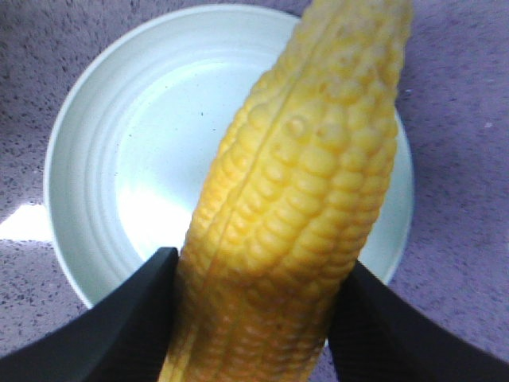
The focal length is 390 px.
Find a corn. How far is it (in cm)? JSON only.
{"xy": [296, 185], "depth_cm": 8.7}
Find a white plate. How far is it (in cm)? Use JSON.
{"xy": [145, 115], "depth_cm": 23.3}
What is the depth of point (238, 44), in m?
0.225
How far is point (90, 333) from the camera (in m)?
0.073
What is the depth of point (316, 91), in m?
0.087
